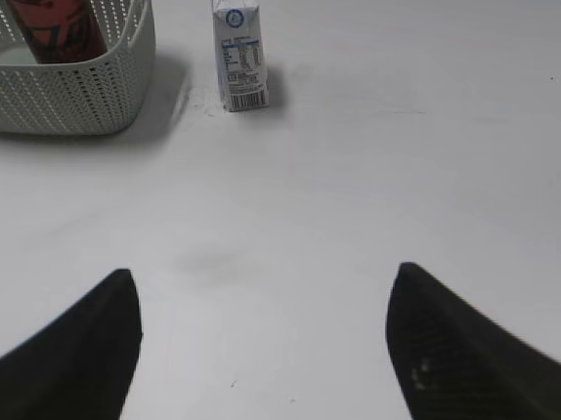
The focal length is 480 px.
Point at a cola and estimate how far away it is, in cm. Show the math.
Position in the image: (57, 21)
Opposite edges: (22, 32), (91, 8)
Apparent size = √((91 - 22)² + (32 - 8)²) = 73 px
Physical size ≈ 5.5 cm
Distance = focal length × physical size / apparent size = 480 × 5.5 / 73 = 36.2 cm
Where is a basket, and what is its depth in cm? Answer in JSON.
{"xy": [89, 97], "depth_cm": 38.2}
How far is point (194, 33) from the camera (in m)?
0.525
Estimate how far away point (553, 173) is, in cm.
38.5
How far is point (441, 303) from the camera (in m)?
0.098
